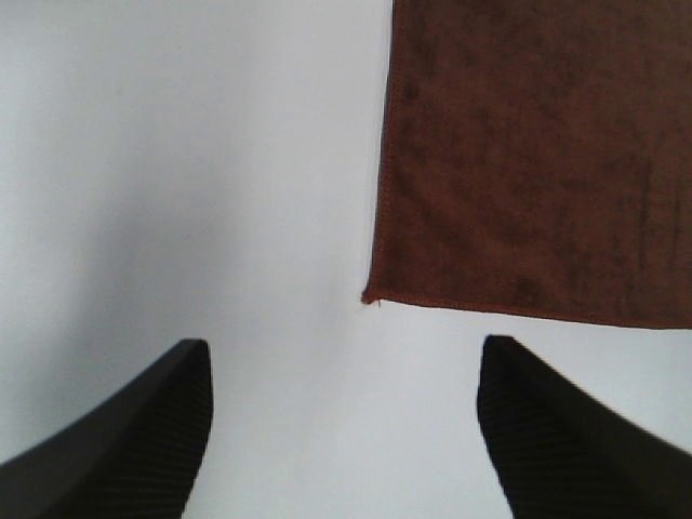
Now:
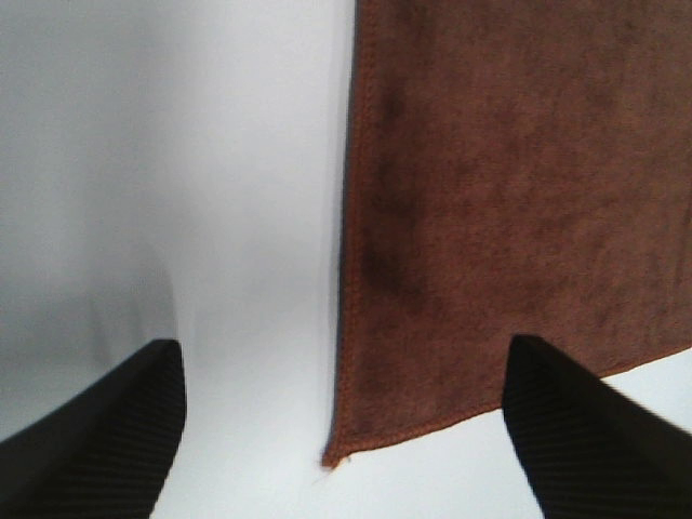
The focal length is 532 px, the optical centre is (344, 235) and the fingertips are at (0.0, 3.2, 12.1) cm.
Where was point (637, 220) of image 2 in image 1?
[595, 205]
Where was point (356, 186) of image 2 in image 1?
[389, 130]
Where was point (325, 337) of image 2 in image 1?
[368, 214]
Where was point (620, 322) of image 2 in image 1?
[589, 282]
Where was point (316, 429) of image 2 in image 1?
[359, 277]
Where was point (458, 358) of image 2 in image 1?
[456, 261]
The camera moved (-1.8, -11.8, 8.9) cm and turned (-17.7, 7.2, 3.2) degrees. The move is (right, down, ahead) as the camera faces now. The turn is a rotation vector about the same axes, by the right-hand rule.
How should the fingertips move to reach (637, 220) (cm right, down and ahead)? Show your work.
In image 1: (595, 205)
Lens distortion: small
With the camera's turn undone = (595, 205) rotated by (17.7, -7.2, -3.2) degrees = (525, 25)
Shift in y = 25 - 220 = -195 px
Pixels from centre = 25 - 235 = -210 px
Depth = (focal length × move down - pixels from centre × move ahead) / shift = (532 × (-11.8) - (-210) × 8.9) / (-195) = (-6277.6 - (-1869)) / (-195) = -4408.6 / (-195) = 22.6 cm
Right of the camera ≈ 12.3 cm
Down from the camera ≈ -0.7 cm
Offset = (right, down, depth) - fingertips = (12.3, -0.7, 22.6) - (0.0, 3.2, 12.1) = (12.3, -3.9, 10.5) cm
Between the fingers? no
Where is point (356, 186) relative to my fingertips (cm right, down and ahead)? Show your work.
In image 1: (389, 130)
Lens distortion: small
With the camera's turn undone = (389, 130) rotated by (17.7, -7.2, -3.2) degrees = (311, -59)
Shift in y = -59 - 186 = -245 px
Pixels from centre = -59 - 235 = -294 px
Depth = (focal length × move down - pixels from centre × move ahead) / shift = (532 × (-11.8) - (-294) × 8.9) / (-245) = (-6277.6 - (-2616.6)) / (-245) = -3661 / (-245) = 14.9 cm
Right of the camera = (x - centre x) × depth / focal length = (356 - 344) × 14.9 / 532 = 0.3 cm
Down from the camera = (y - centre y) × depth / focal length = (186 - 235) × 14.9 / 532 = -1.4 cm
Offset = (right, down, depth) - fingertips = (0.3, -1.4, 14.9) - (0.0, 3.2, 12.1) = (0.3, -4.6, 2.8) cm
Between the fingers? no
